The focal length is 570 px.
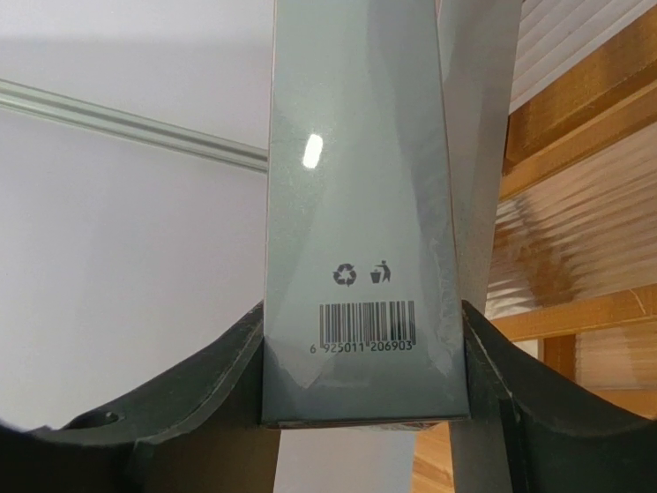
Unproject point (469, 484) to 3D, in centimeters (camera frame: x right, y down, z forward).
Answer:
(2.6, 4.4, 10.3)

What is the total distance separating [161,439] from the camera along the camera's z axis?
0.06 meters

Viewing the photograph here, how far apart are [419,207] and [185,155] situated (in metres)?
0.83

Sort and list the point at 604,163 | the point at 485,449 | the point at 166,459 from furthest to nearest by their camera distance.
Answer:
the point at 604,163 > the point at 485,449 > the point at 166,459

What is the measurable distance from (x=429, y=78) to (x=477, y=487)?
0.09 m

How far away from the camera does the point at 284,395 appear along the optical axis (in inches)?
4.48

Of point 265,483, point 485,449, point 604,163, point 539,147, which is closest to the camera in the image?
point 485,449

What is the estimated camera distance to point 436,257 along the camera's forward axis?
0.12 m

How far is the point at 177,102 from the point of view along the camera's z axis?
0.80 m

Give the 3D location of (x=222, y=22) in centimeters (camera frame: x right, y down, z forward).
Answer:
(-11.0, -23.6, 60.4)

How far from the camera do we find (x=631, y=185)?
1.787ft

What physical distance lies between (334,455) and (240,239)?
1.219 ft

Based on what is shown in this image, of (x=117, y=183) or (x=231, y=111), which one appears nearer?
(x=231, y=111)

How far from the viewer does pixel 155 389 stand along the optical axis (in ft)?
0.29

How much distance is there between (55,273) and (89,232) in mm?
74

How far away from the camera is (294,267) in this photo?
0.398ft

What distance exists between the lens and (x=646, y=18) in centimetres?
17.0

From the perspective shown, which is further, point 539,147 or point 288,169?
point 539,147

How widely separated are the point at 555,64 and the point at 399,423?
0.534ft

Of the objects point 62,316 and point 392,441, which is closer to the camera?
point 62,316

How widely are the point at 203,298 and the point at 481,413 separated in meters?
0.82

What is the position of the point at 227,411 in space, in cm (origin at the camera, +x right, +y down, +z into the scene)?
(-1.5, 2.5, 8.7)

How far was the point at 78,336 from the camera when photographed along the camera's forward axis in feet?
2.71
